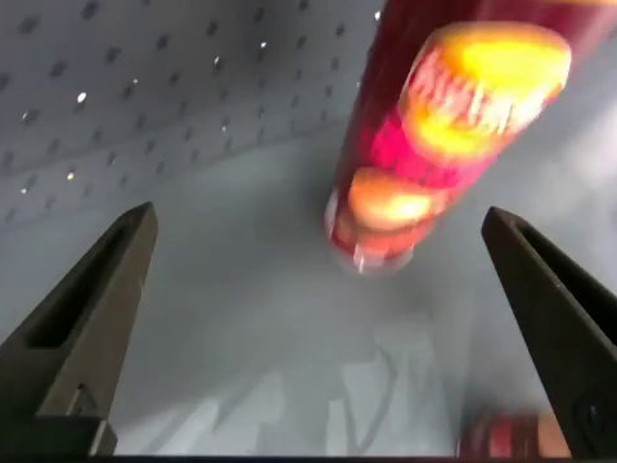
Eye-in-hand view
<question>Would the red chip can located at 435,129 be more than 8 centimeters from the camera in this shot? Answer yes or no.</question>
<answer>Yes.</answer>
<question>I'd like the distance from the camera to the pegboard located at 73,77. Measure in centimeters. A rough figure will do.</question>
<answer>22 centimeters from the camera.</answer>
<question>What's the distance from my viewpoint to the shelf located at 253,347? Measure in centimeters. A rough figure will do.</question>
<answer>It's about 26 centimeters away.</answer>
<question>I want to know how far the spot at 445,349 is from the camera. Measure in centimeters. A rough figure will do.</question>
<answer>Around 26 centimeters.</answer>
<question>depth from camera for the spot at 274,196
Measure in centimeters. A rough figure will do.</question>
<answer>Around 30 centimeters.</answer>
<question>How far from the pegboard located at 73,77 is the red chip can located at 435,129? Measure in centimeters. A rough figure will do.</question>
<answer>About 19 centimeters apart.</answer>
